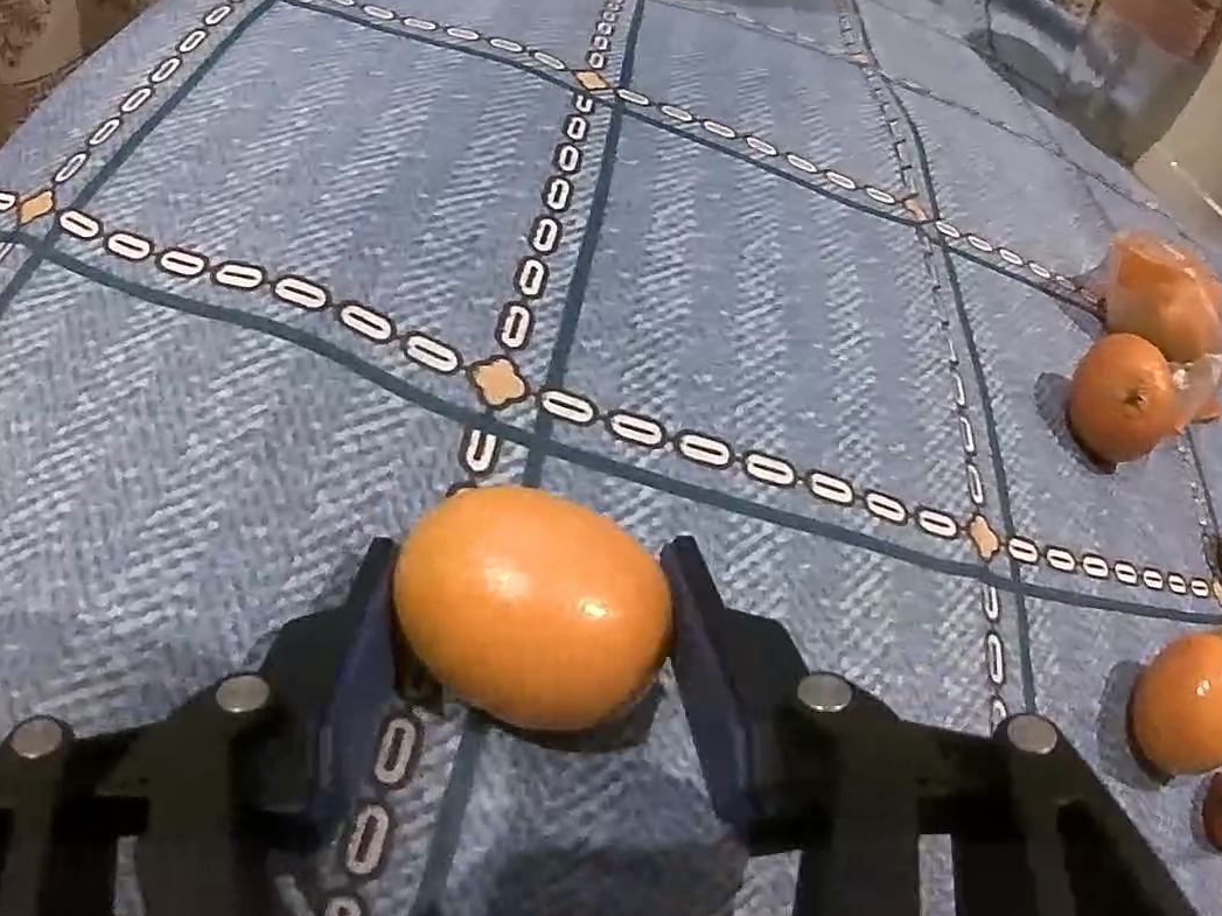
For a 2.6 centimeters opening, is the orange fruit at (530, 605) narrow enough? No
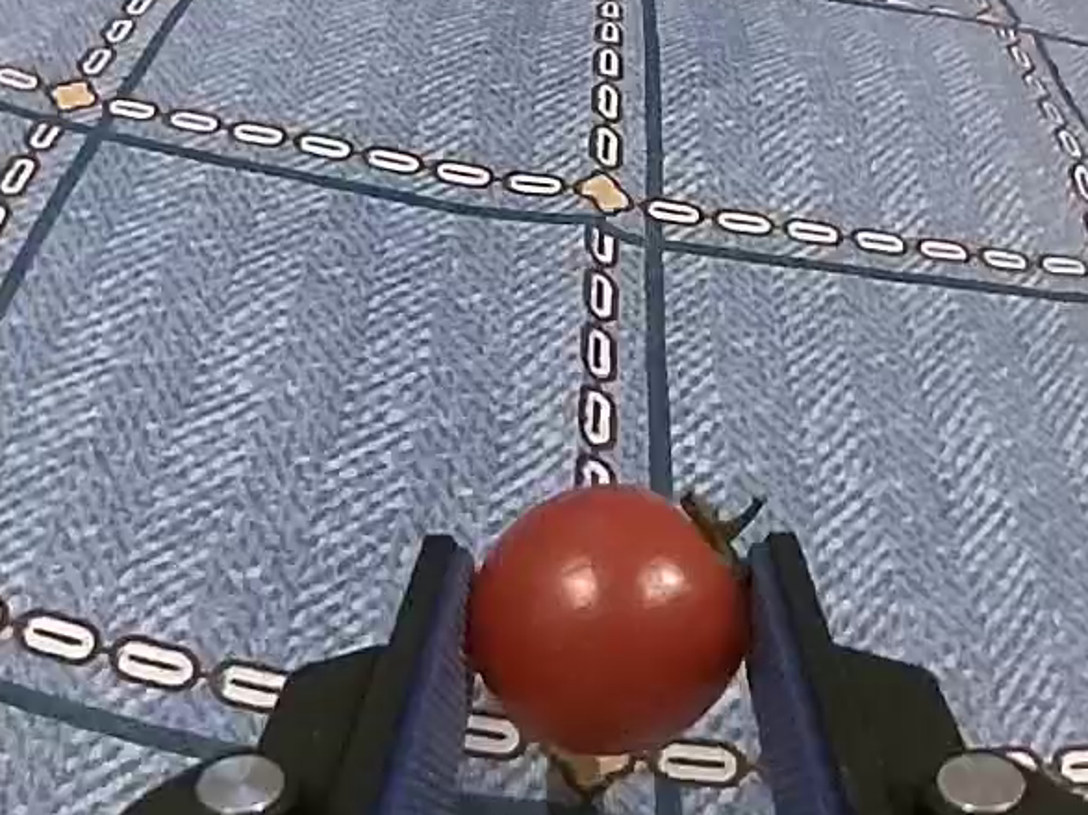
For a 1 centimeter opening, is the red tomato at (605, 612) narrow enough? No
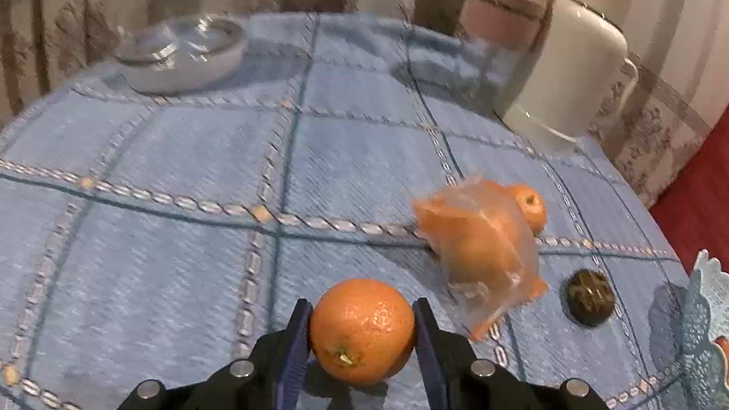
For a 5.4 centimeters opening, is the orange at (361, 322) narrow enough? Yes
